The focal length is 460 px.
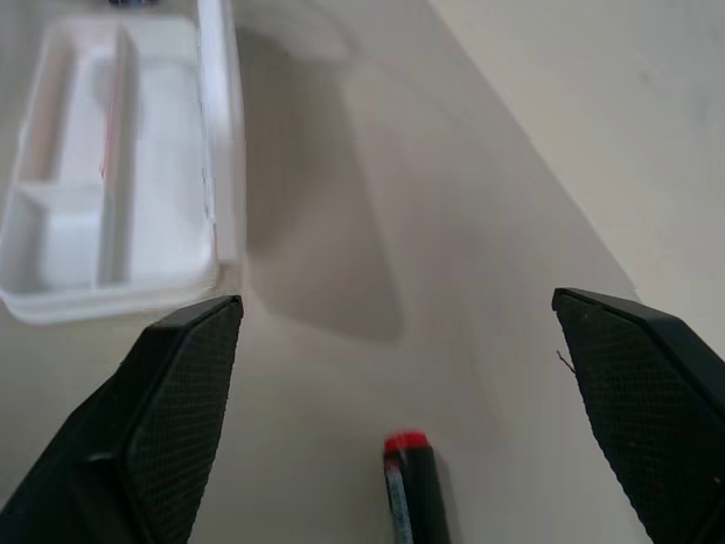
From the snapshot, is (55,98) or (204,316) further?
(55,98)

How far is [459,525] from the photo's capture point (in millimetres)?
152

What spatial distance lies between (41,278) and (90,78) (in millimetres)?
140

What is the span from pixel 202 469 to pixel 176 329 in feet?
0.08

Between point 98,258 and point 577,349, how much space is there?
0.19m

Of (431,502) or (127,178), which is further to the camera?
(127,178)

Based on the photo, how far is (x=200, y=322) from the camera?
0.08 m

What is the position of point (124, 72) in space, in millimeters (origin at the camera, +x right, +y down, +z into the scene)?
(-138, -116, 263)

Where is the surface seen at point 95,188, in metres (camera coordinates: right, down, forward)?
(-0.130, -0.041, 0.221)

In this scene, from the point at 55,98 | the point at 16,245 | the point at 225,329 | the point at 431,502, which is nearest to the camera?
the point at 225,329

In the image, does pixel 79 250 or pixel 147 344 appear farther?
pixel 79 250

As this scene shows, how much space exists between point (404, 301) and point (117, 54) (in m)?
0.23

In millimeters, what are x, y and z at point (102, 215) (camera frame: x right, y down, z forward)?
(-120, -26, 209)

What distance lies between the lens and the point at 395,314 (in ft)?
0.66

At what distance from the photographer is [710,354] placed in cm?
6.8

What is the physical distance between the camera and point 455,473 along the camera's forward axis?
0.16m

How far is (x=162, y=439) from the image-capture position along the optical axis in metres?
0.06

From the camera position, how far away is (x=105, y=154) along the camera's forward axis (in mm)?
228

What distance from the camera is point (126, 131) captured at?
24.5cm

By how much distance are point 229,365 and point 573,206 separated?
0.768 feet

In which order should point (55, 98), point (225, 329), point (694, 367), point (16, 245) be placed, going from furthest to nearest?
point (55, 98), point (16, 245), point (225, 329), point (694, 367)

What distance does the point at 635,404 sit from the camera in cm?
7.4

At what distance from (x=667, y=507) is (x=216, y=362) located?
0.08 m
